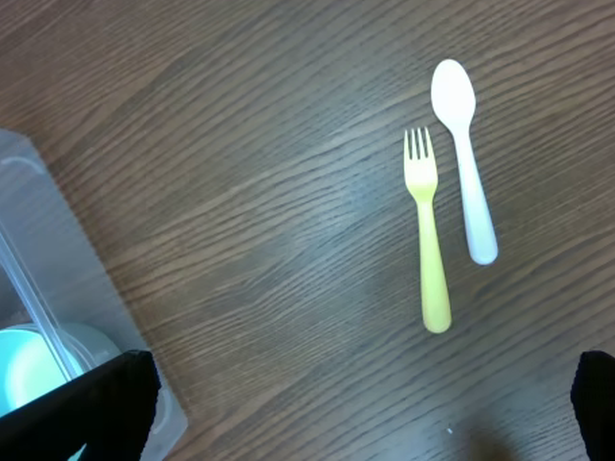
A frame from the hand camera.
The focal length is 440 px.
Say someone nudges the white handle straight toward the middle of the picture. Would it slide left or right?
Left.
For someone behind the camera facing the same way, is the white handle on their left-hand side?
No.
